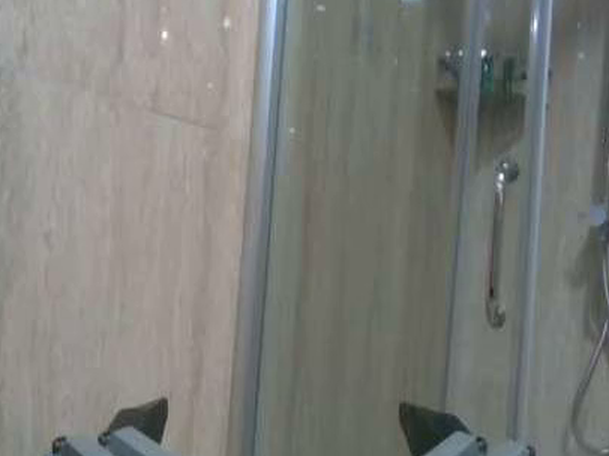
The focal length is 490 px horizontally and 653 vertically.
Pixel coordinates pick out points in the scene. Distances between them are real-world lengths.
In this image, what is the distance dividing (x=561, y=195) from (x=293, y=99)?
772 millimetres

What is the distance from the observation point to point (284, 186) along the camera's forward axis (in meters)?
0.856

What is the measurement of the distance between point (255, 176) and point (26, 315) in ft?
1.337

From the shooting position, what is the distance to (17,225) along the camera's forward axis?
1.957 ft

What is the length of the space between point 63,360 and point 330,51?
0.557m

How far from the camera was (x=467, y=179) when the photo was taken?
0.657 meters

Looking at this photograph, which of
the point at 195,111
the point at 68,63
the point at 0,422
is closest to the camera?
the point at 0,422

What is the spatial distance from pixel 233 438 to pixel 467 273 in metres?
0.447

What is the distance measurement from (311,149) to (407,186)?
19.1 cm

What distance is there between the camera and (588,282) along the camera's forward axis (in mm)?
1217

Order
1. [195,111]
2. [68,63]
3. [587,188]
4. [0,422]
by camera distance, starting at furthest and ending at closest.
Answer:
[587,188], [195,111], [68,63], [0,422]

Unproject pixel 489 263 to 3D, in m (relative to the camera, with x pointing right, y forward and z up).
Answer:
(0.229, 0.629, -0.033)

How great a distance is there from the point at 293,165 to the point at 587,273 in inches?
31.51

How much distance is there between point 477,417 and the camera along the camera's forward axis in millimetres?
634

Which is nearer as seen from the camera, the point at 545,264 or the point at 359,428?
the point at 359,428

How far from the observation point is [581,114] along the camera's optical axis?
1263mm

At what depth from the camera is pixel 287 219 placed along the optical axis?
2.766 ft

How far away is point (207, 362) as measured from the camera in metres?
0.815

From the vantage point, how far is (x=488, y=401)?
2.073 feet

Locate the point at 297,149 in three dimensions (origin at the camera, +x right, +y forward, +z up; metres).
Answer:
(-0.014, 0.851, 0.103)

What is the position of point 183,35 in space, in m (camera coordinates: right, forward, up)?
(-0.193, 0.770, 0.231)

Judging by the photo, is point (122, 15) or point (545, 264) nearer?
point (122, 15)
